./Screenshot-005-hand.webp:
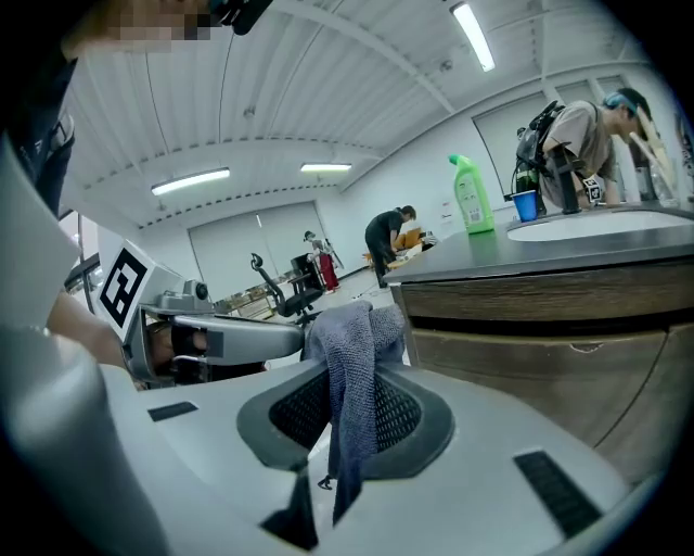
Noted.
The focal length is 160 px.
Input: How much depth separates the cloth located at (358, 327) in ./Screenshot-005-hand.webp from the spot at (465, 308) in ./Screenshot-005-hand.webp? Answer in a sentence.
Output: The additional distance from the camera to the spot at (465, 308) in ./Screenshot-005-hand.webp, beyond the cloth located at (358, 327) in ./Screenshot-005-hand.webp, is 8.1 centimetres.
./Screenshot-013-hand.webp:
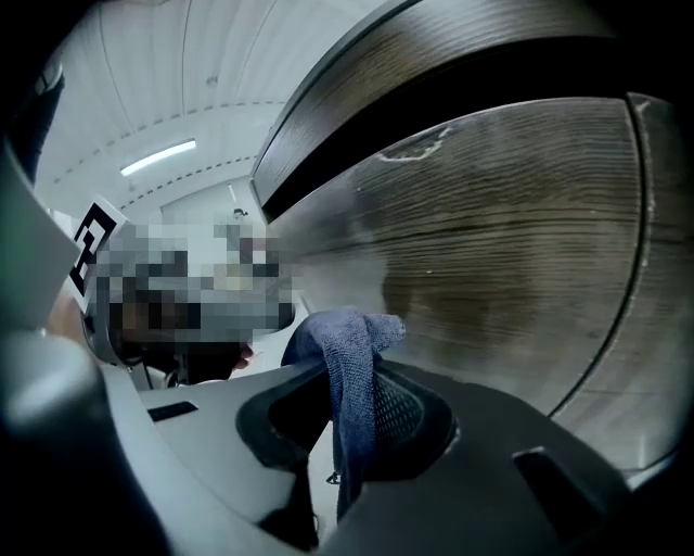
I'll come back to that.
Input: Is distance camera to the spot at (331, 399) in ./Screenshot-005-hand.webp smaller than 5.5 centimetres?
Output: no
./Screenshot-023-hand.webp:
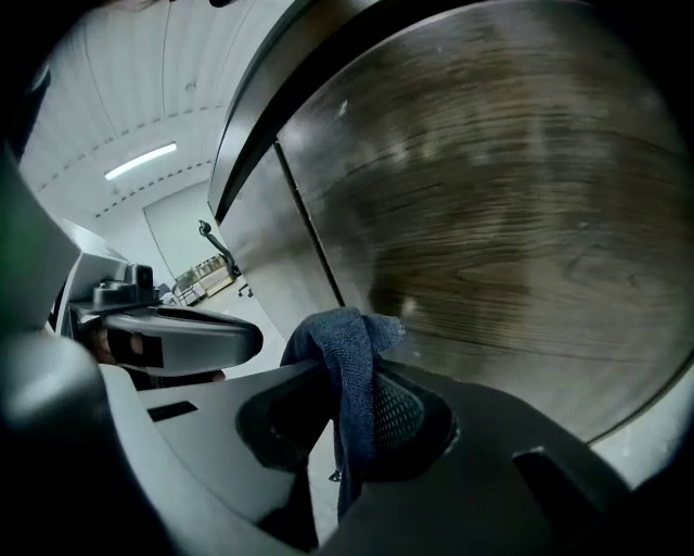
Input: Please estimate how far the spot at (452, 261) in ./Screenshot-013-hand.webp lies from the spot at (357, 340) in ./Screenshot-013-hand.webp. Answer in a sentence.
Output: The distance separating the spot at (452, 261) in ./Screenshot-013-hand.webp and the spot at (357, 340) in ./Screenshot-013-hand.webp is roughly 7.7 centimetres.
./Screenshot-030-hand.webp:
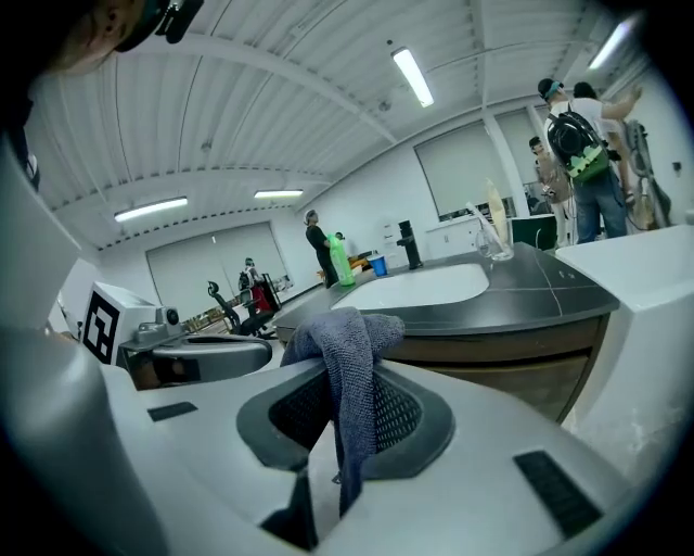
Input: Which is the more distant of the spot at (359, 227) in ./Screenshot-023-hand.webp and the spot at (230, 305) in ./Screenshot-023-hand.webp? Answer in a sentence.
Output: Between the spot at (359, 227) in ./Screenshot-023-hand.webp and the spot at (230, 305) in ./Screenshot-023-hand.webp, the one lying at greater depth is the spot at (230, 305) in ./Screenshot-023-hand.webp.
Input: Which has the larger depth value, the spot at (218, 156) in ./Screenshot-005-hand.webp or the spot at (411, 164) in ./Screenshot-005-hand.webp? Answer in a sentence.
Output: Ranking the spot at (218, 156) in ./Screenshot-005-hand.webp and the spot at (411, 164) in ./Screenshot-005-hand.webp by depth, the farther comes out as the spot at (411, 164) in ./Screenshot-005-hand.webp.
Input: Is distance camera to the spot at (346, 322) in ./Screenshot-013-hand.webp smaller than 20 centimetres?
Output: yes
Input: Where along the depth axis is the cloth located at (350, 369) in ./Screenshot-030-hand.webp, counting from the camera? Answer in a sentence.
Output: The cloth located at (350, 369) in ./Screenshot-030-hand.webp has a depth from the camera of 7.7 centimetres.
